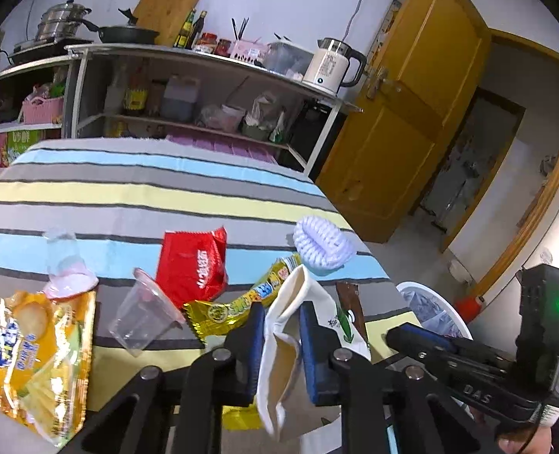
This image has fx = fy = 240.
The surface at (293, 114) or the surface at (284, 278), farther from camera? The surface at (293, 114) is deeper.
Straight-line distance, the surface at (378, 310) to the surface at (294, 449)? That's roughly 17.7 centimeters.
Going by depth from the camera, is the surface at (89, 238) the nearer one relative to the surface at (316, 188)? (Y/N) Y
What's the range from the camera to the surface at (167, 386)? Maybe 5.9 centimeters.
